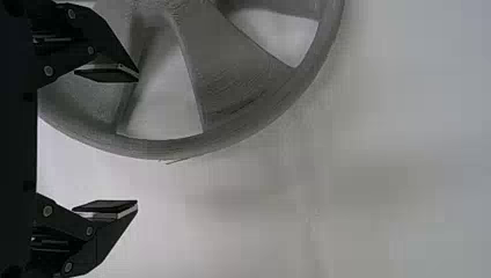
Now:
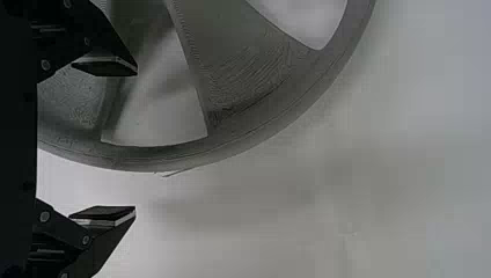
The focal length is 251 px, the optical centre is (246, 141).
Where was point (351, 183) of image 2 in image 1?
[316, 176]
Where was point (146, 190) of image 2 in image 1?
[151, 175]
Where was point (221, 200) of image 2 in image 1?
[211, 186]
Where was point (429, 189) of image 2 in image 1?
[378, 183]
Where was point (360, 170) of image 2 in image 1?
[324, 166]
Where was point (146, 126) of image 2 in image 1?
[152, 124]
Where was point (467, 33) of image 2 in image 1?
[414, 58]
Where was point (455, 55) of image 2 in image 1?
[404, 75]
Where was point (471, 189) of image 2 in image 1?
[411, 184]
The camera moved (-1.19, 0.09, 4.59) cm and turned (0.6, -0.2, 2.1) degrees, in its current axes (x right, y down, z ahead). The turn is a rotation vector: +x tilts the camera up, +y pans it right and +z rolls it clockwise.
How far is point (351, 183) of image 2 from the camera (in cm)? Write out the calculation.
In image 1: (316, 176)
Lens distortion: small
Without the rotation = (316, 176) rotated by (-0.6, 0.2, -2.1) degrees = (318, 176)
Parallax in x = 318 - 351 = -33 px
Pixels from centre = 318 - 246 = 72 px
Depth = (focal length · move right - pixels from centre · move ahead) / parallax = (251 · (-1.19) - 72 · 4.59) / (-33) = (-298.69 - 330.48) / (-33) = -629.17 / (-33) = 19.1 cm
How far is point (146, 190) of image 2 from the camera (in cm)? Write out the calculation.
In image 1: (151, 175)
Lens distortion: small
Without the rotation = (151, 175) rotated by (-0.6, 0.2, -2.1) degrees = (153, 181)
Parallax in y = 181 - 190 = -9 px, too small to triangulate
Depth ≈ 19.2 cm
